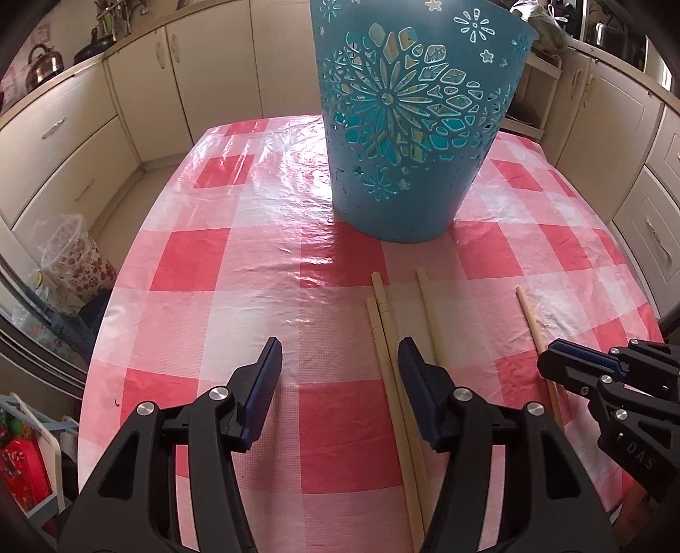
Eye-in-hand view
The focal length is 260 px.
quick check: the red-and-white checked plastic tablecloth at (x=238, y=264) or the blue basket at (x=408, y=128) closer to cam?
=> Looks like the blue basket.
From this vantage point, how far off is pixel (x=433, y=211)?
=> It's roughly 15.4 cm from the lens.
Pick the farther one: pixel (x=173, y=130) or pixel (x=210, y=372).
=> I'd go with pixel (x=173, y=130).
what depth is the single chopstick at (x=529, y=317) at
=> It's about 14.1 cm away.
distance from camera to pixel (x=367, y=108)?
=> Roughly 10.6 cm from the viewpoint.
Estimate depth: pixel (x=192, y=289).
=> Close to 15.3 cm.
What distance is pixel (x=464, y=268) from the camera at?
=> 16.7 cm.
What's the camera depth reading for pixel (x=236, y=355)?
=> 13.0 cm, roughly.
